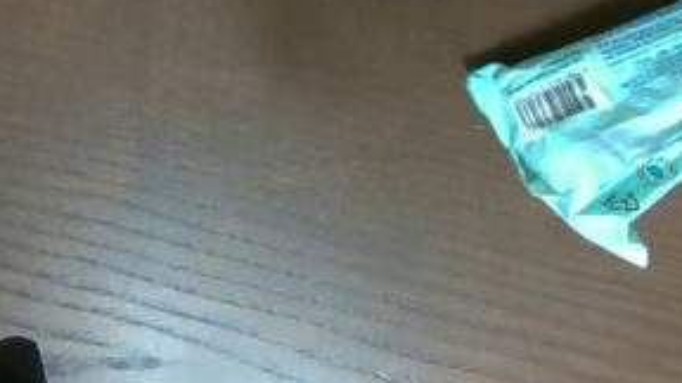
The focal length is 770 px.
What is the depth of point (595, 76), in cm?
24.5
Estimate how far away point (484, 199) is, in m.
0.27
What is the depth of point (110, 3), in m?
0.25
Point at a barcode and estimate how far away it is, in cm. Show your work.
Position in the image: (560, 100)
Edges: (519, 118), (589, 88)
Span in the image = sqrt((589 - 519)^2 + (118 - 88)^2) = 76 px
True span ≈ 2.4 cm
Distance from the camera = focal length * true span / span in the image = 770 * 2.4 / 76 = 24.3 cm
